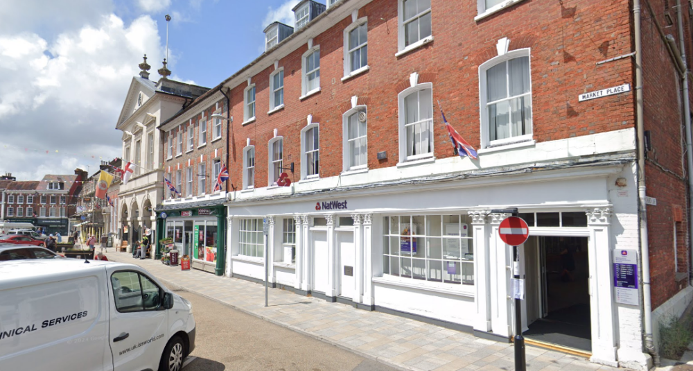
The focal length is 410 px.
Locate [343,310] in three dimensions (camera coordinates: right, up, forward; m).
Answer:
(-0.09, -3.57, 11.62)

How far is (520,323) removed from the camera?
244 inches

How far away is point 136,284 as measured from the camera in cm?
577

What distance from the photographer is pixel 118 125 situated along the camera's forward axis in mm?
38844

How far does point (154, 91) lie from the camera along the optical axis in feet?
97.4

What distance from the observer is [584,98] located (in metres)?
7.59

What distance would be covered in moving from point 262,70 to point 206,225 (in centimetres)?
882

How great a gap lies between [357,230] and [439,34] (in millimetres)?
5773

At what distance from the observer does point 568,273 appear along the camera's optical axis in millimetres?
13969

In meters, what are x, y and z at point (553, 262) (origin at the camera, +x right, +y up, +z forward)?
(7.40, -2.75, 14.52)

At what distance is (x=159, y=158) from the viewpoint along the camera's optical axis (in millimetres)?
28688

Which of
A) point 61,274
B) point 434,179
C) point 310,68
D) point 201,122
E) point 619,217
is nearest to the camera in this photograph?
point 61,274

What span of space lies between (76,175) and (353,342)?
86.3m

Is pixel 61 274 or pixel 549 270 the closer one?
pixel 61 274

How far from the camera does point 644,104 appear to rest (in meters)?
7.54

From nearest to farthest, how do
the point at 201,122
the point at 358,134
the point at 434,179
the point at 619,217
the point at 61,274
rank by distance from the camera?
the point at 61,274 < the point at 619,217 < the point at 434,179 < the point at 358,134 < the point at 201,122

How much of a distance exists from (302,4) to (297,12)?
0.50 m

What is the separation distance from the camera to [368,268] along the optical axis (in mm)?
11531

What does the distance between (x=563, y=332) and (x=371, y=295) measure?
15.8 ft

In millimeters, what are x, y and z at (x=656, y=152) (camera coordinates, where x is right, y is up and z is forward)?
(6280, 660, 8219)

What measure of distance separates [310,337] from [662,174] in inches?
327

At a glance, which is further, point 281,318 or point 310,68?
point 310,68
